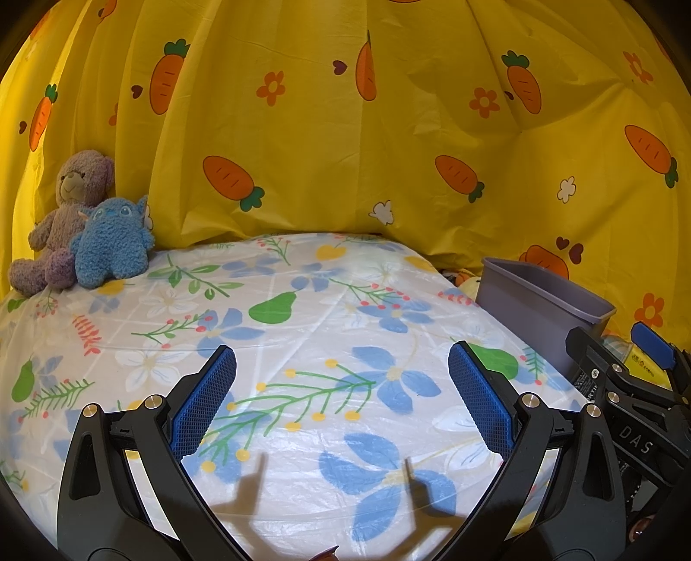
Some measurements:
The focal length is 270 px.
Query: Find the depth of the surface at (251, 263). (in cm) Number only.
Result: 47.4
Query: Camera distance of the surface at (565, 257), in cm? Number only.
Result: 46.7
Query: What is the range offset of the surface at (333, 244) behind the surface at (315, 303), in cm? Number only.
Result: 17.9
